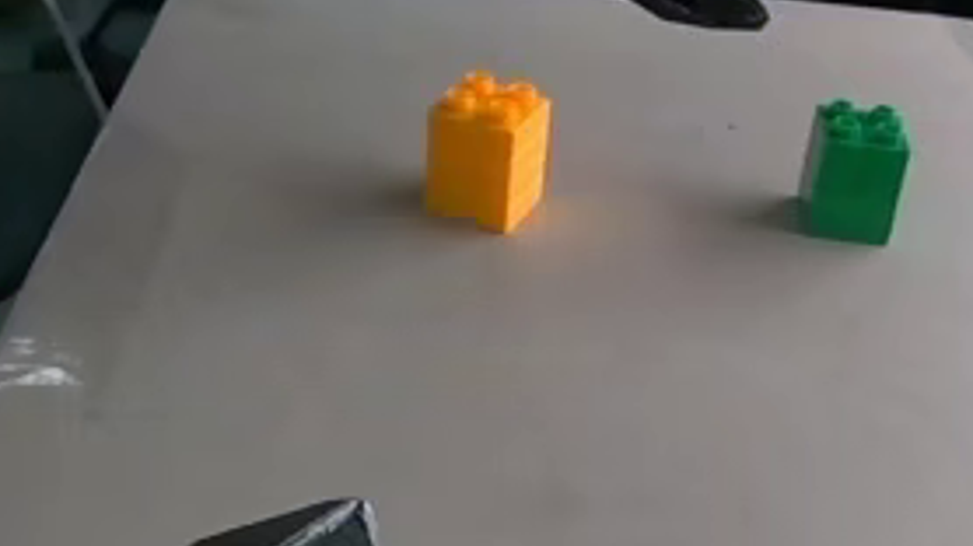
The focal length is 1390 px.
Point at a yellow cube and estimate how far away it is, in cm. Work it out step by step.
Pixel: (484, 124)
Opposite edges: (479, 223), (496, 80)
Size in pixels = √((496 − 479)² + (223 − 80)²) = 144 px
Actual size ≈ 4.5 cm
Depth = focal length × actual size / size in pixels = 1390 × 4.5 / 144 = 43.4 cm
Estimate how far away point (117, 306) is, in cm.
38.7
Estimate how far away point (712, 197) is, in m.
0.480
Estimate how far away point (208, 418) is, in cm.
35.2
